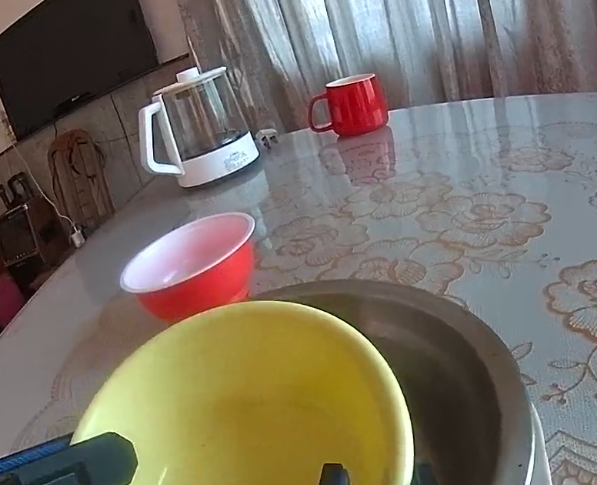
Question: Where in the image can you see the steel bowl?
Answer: 462,386

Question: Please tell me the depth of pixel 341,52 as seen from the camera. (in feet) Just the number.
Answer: 5.8

